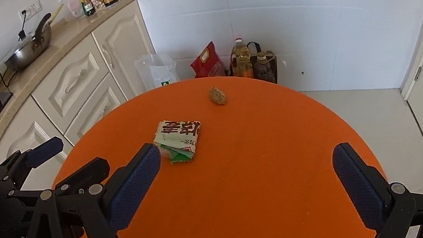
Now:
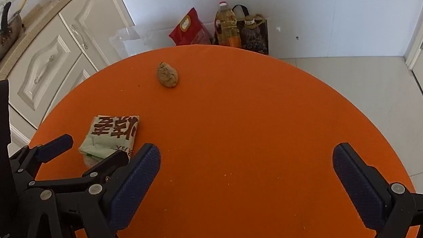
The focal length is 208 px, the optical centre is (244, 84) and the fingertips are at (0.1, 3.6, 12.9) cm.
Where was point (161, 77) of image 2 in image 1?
[214, 97]
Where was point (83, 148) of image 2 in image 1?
[157, 141]
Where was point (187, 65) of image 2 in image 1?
[231, 90]
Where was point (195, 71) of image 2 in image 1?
[238, 94]
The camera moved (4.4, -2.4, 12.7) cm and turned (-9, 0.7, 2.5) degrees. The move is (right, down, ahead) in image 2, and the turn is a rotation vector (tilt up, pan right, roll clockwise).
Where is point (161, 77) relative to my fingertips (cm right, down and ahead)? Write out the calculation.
In image 1: (214, 97)
Lens distortion: too large to triangulate
Depth ≈ 24.1 cm
Right of the camera ≈ -10.2 cm
Down from the camera ≈ -0.9 cm
Offset = (right, down, depth) - fingertips = (-10.2, -0.9, 24.1) - (0.1, 3.6, 12.9) = (-10.3, -4.5, 11.2) cm
Would closing now pinch that exact spot? no
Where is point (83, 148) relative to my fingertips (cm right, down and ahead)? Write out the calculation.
In image 1: (157, 141)
Lens distortion: too large to triangulate
Depth ≈ 17.3 cm
Right of the camera ≈ -18.1 cm
Down from the camera ≈ 7.1 cm
Offset = (right, down, depth) - fingertips = (-18.1, 7.1, 17.3) - (0.1, 3.6, 12.9) = (-18.2, 3.5, 4.4) cm
Would closing now pinch that exact spot? no
